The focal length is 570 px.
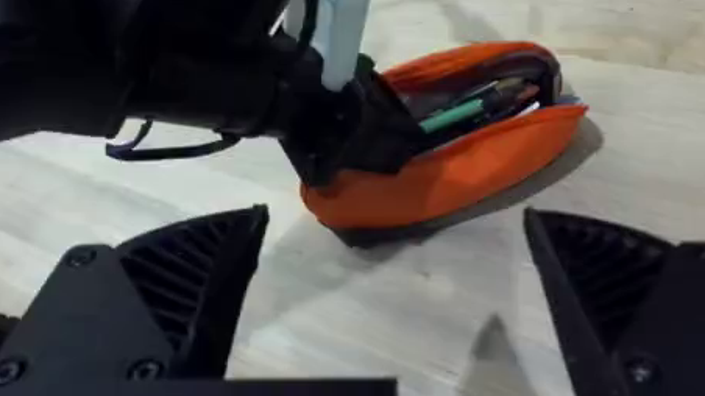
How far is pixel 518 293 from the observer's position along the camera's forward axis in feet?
1.403

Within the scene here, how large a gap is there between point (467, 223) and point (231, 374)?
9.59 inches

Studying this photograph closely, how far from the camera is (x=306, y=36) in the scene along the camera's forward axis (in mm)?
275

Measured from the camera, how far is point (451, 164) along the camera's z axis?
0.402 meters

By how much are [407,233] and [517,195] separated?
95 millimetres

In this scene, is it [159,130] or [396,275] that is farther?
[159,130]

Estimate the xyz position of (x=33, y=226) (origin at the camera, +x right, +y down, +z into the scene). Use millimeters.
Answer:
(-351, 31, 657)

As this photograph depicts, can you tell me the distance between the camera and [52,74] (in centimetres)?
22.4

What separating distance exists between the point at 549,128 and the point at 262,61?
0.209 m

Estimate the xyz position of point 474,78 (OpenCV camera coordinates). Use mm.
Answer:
(89, -87, 407)

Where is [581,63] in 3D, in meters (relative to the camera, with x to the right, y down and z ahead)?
(0.190, -0.113, 0.459)

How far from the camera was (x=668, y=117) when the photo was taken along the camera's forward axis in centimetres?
41.9

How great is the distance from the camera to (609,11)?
0.462 meters

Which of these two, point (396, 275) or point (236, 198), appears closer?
point (396, 275)

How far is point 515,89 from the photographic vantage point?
0.409m

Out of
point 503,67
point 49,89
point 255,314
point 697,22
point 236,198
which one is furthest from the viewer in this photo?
point 236,198

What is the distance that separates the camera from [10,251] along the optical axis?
2.167ft

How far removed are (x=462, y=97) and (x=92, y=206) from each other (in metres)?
0.428

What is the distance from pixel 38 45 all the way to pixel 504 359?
352 mm

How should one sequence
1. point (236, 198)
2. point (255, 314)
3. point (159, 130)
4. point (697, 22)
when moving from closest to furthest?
point (697, 22) → point (255, 314) → point (236, 198) → point (159, 130)

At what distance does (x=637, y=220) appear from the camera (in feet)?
1.338

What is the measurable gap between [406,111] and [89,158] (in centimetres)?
43.5
